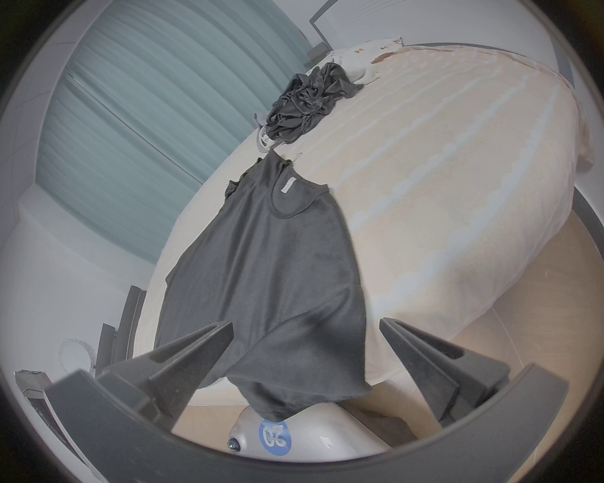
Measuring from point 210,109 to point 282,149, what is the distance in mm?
1392

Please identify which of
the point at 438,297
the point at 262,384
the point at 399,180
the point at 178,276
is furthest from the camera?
the point at 178,276

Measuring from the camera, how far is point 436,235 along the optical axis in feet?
0.36

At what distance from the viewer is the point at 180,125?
43.07 inches

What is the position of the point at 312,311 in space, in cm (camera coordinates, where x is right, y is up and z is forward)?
(0.9, -6.1, 13.6)

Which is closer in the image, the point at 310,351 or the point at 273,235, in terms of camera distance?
the point at 310,351

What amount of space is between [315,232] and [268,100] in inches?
66.07

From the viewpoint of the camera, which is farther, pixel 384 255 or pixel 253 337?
pixel 253 337

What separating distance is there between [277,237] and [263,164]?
22.9cm

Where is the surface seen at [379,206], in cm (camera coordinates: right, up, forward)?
(7.9, 3.6, 15.5)

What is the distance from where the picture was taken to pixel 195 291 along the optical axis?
0.30 metres

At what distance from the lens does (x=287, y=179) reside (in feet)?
0.96

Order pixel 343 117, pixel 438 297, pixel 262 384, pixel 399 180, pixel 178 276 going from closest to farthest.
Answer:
pixel 438 297 < pixel 262 384 < pixel 399 180 < pixel 343 117 < pixel 178 276

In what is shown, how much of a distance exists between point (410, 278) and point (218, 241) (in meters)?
0.36

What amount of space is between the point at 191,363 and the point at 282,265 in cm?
14.6

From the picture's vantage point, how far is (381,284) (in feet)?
0.40

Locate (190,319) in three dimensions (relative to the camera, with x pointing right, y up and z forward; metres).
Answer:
(-0.218, -0.152, 0.263)

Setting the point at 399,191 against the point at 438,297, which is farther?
the point at 399,191

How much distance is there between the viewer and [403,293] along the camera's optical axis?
0.11 metres

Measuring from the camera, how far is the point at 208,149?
1.33m

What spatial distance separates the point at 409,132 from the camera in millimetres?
175

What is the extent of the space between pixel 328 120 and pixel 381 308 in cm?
43.1

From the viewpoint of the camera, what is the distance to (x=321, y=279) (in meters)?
0.15
